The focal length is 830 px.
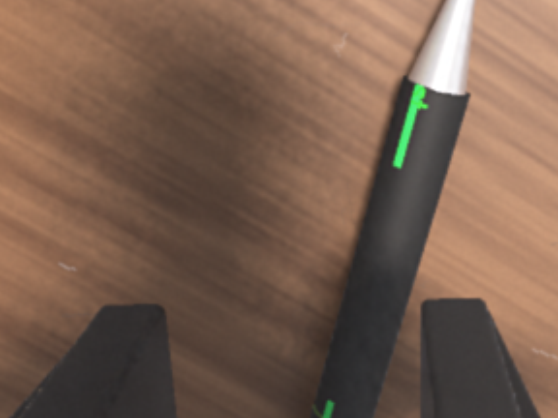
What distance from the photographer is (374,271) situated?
0.15 m

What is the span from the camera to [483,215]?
0.530ft

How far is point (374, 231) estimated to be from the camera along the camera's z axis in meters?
0.15

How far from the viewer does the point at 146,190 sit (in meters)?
0.17

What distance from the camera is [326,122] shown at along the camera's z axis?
6.30 inches

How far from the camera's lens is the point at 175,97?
6.38 inches

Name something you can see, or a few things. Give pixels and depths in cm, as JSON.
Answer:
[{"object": "marker", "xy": [374, 300], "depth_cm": 15.6}]
